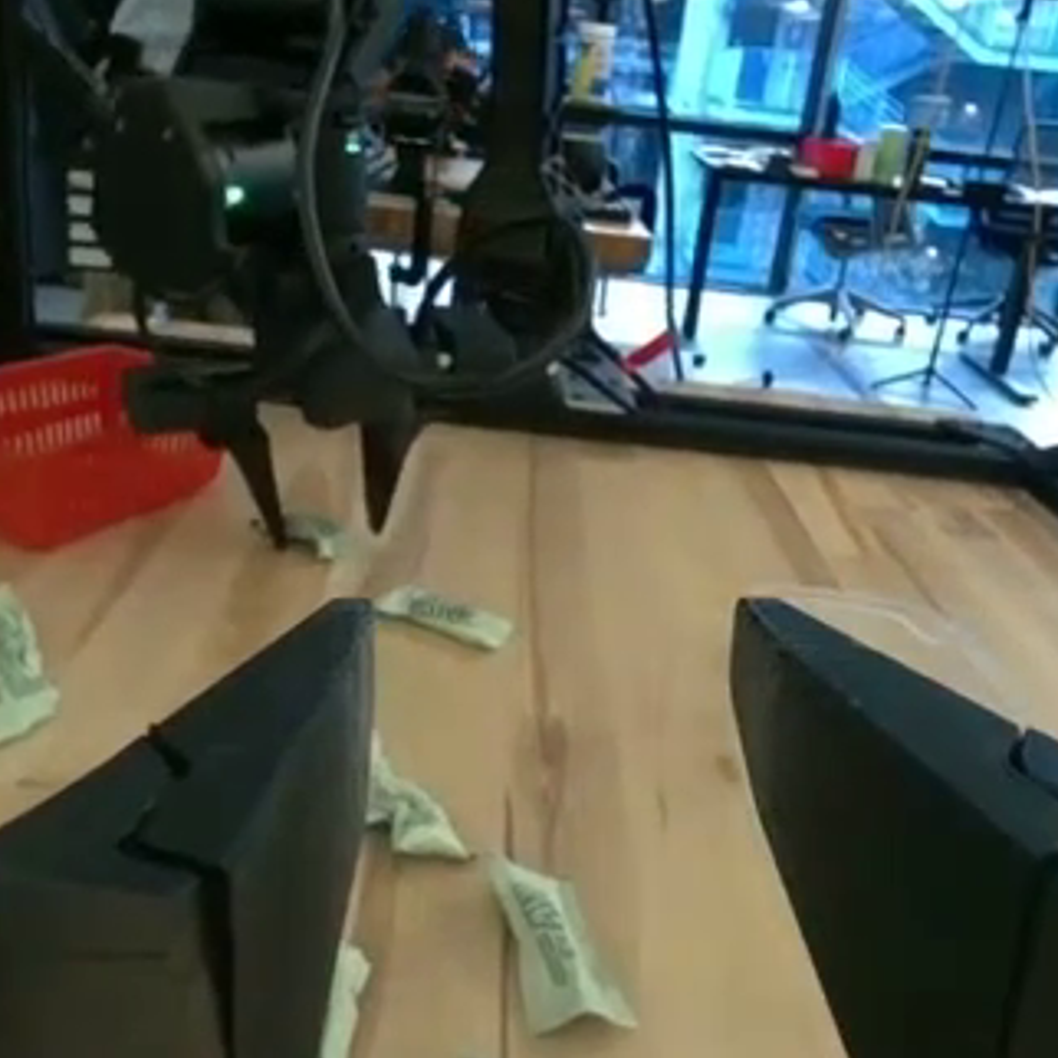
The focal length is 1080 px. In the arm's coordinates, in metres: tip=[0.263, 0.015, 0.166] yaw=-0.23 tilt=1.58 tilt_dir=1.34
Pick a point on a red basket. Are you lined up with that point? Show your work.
Red basket: pixel (34, 464)
Where the gripper would land if lowered straight down: below the picture
Offset right in the picture: about -0.202 m
Offset up in the picture: about 0.356 m
Picture right, in the arm's axes = (cos(yaw), sin(yaw)) = (cos(-0.23), sin(-0.23)) = (0.974, -0.228)
Picture up, in the arm's axes = (-sin(yaw), cos(yaw)) = (0.228, 0.974)
Move = offset right * picture right + offset up * picture up = -0.202 * (0.974, -0.228) + 0.356 * (0.228, 0.974) = (-0.116, 0.393) m
Goal = tip + move = (0.263, 0.015) + (-0.116, 0.393) = (0.147, 0.408) m
Distance to move = sqrt((-0.116)^2 + 0.393^2) = 0.410 m
Lined up (within 0.02 m)? 0.410 >= 0.02, so no
